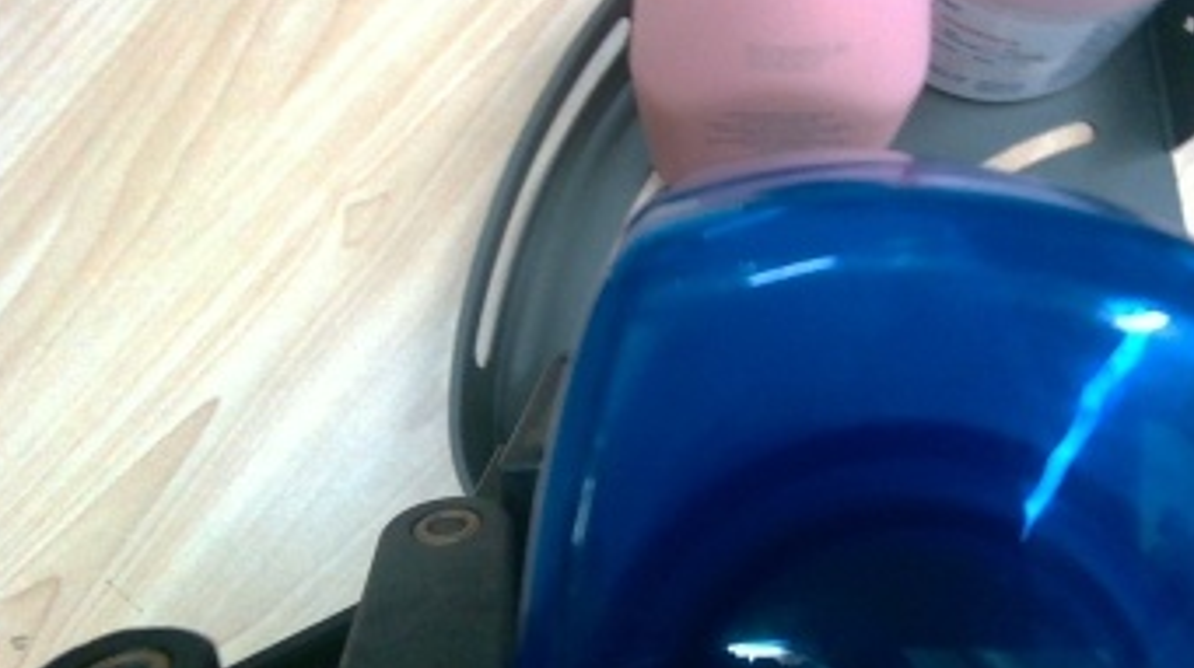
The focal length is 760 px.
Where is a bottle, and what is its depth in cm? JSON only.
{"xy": [775, 40], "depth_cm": 15.3}
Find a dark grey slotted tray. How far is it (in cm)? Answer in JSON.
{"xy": [1171, 82], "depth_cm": 23.5}
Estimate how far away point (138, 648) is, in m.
0.061
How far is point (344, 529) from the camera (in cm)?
23.3
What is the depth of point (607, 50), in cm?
23.6
